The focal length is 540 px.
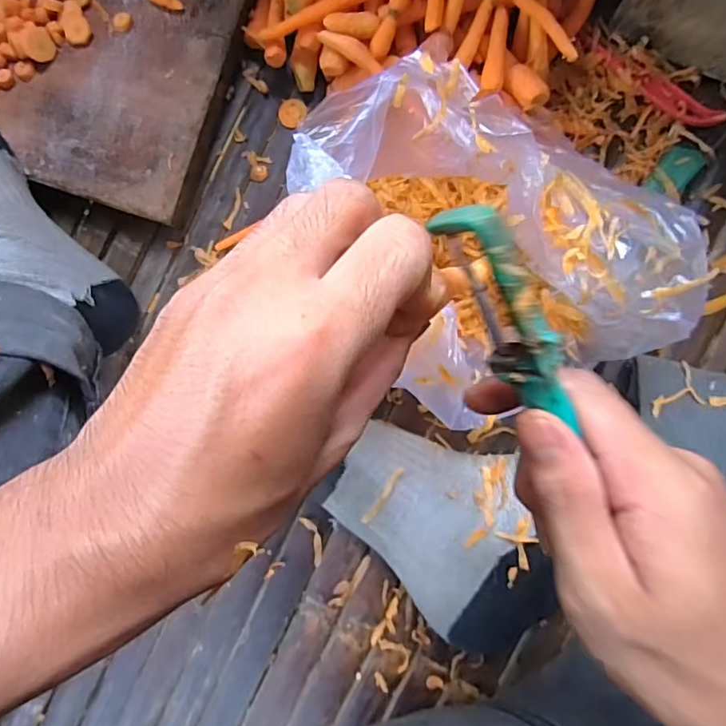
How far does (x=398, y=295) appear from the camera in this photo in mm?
139

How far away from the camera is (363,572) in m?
0.436

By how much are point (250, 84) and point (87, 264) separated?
0.188m

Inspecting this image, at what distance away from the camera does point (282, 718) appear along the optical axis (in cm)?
45.8

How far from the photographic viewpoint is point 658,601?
18.3cm

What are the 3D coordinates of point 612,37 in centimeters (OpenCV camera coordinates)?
(17.5, -23.2, 36.8)

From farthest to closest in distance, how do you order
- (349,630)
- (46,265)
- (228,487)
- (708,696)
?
(349,630) > (46,265) > (708,696) > (228,487)

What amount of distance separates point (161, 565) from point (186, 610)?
362 mm

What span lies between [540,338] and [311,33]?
0.949 ft

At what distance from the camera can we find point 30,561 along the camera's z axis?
4.99 inches

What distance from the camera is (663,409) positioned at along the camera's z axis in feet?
1.185

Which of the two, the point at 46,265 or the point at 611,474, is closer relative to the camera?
the point at 611,474

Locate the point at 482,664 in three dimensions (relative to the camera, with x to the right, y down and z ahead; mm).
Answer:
(83, 215, 444)

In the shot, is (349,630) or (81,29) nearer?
(81,29)

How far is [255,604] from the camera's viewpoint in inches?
17.66

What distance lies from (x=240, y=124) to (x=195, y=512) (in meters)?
0.346

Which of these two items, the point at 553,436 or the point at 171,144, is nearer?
the point at 553,436

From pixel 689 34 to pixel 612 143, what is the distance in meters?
0.078

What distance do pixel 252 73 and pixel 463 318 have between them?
25.2cm

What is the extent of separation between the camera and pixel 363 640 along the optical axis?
17.58 inches

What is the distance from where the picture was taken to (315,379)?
0.130 m

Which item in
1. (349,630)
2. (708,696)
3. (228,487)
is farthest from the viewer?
(349,630)

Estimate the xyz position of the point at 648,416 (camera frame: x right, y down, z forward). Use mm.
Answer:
(174, 28, 362)
